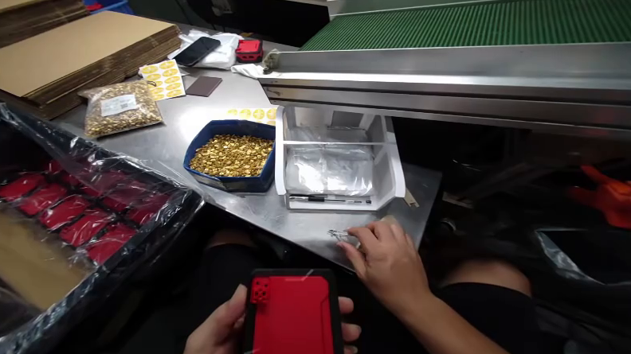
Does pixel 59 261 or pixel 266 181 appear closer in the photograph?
pixel 266 181

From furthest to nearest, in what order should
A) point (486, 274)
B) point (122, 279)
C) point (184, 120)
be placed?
point (184, 120) > point (486, 274) > point (122, 279)

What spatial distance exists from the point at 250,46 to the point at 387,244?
2.519 ft

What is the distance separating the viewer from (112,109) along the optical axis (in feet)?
1.710

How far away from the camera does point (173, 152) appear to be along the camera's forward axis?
0.519 metres

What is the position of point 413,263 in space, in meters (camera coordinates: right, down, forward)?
(0.119, 0.138, 0.352)

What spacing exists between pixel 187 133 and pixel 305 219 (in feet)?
1.245

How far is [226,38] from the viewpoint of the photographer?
669 mm

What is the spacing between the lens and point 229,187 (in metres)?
0.451

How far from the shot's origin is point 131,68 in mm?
617

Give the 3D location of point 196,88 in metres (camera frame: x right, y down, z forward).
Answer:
(-0.335, -0.326, 0.618)

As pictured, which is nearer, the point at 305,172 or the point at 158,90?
the point at 305,172

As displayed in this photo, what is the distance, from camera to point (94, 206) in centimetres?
54.0

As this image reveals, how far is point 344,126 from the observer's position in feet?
1.818

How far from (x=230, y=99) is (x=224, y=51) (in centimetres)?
23.0

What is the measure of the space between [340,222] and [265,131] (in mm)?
270

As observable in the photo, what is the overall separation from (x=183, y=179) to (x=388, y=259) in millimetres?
384

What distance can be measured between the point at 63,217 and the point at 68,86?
42.7cm

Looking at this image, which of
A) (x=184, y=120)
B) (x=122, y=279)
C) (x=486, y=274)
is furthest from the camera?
(x=184, y=120)

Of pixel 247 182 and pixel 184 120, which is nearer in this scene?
pixel 247 182

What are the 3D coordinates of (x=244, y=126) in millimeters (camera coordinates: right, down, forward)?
(-148, -140, 484)

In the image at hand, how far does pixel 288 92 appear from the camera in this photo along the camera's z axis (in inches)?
16.56

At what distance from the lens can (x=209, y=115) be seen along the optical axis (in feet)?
1.902
